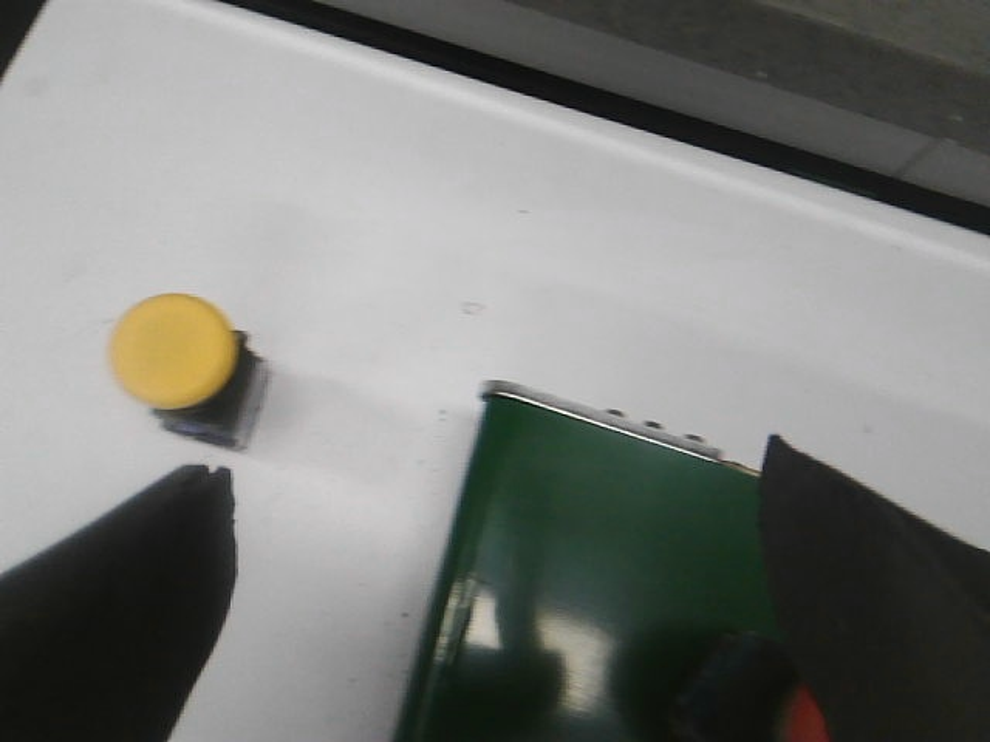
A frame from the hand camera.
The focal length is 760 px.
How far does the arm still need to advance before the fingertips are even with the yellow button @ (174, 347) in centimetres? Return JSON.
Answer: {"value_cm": 13.0}
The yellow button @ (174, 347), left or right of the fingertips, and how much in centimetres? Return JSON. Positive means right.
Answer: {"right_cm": -10.0}
